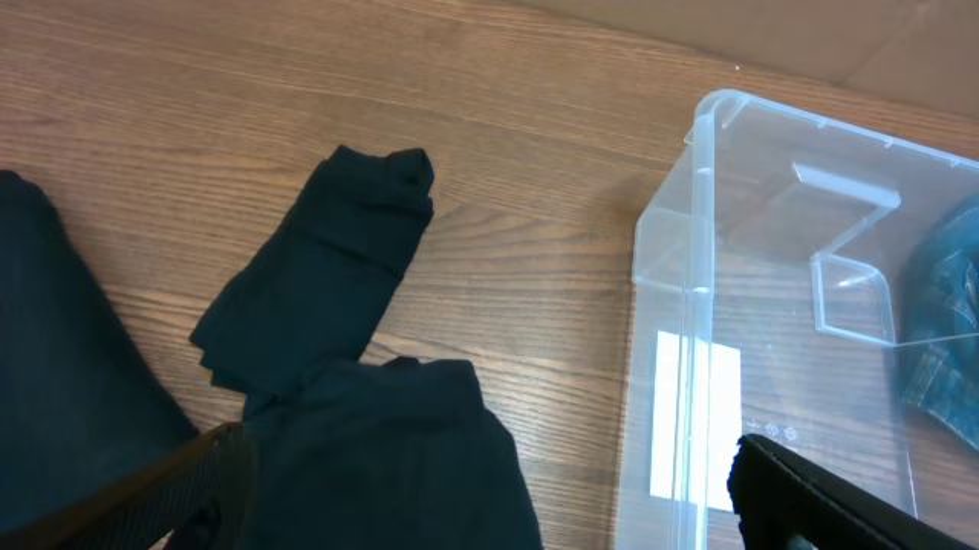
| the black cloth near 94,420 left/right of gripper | Left. |
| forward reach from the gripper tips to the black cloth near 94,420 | 14cm. |
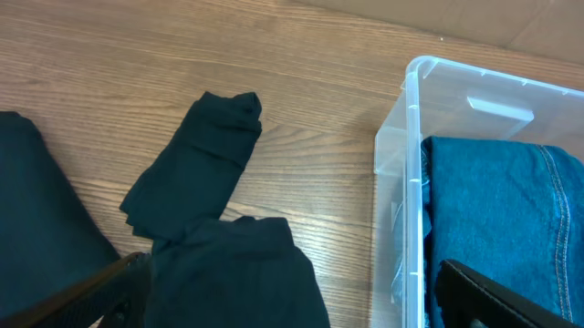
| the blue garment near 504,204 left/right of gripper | Right. |
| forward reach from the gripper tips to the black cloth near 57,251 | 14cm. |
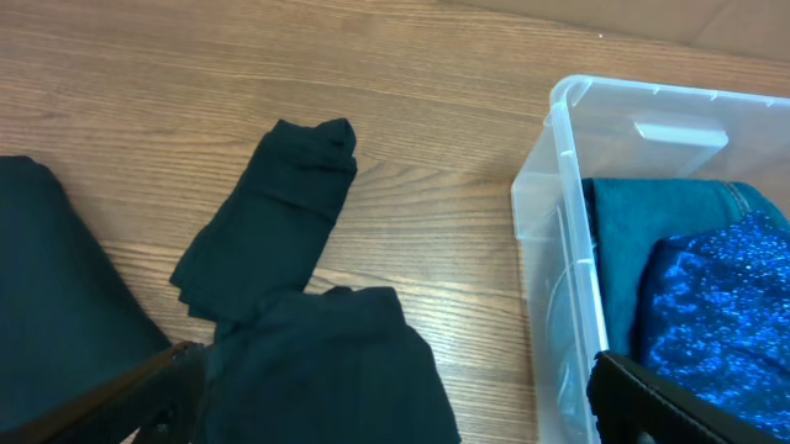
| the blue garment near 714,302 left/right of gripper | Right. |
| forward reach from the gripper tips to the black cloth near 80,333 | 15cm. |
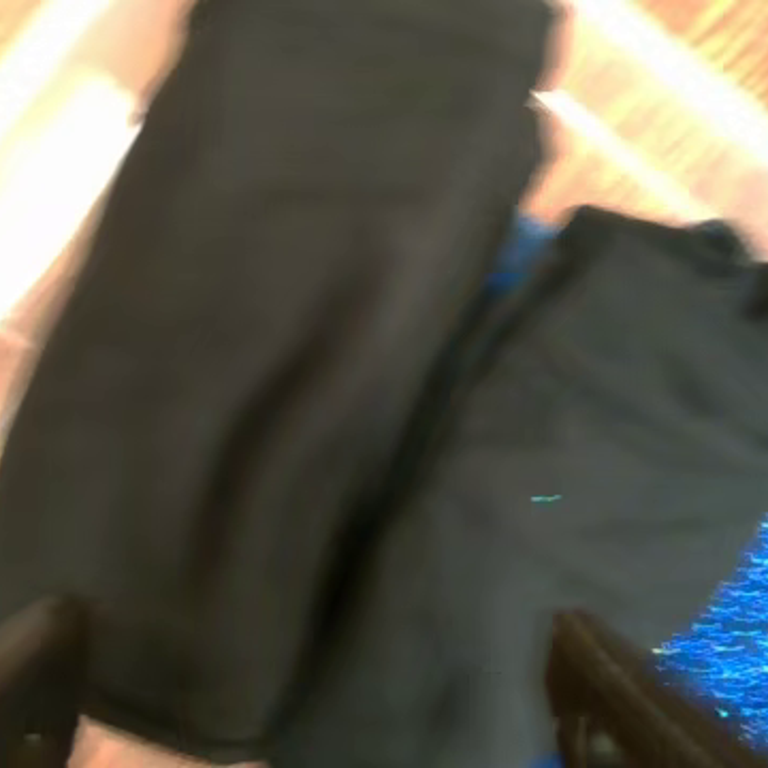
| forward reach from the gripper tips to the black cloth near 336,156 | 13cm. |
